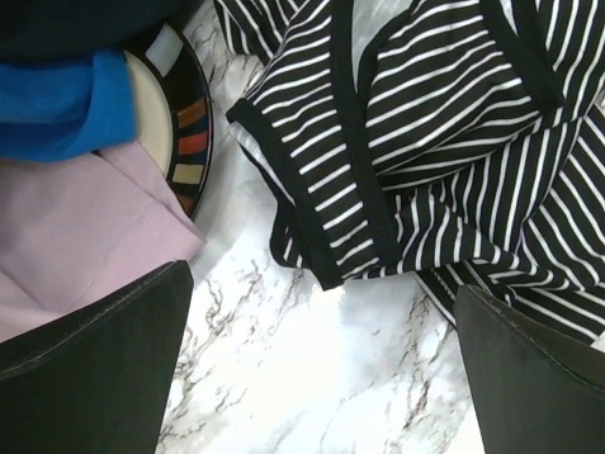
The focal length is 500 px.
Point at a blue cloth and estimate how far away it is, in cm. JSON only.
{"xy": [61, 110], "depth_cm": 29.5}
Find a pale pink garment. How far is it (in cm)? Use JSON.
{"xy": [31, 240], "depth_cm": 32.2}
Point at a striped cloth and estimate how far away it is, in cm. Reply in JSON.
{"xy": [464, 164], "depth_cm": 26.4}
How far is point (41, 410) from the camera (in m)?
0.079
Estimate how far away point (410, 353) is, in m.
0.291
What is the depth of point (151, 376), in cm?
12.4
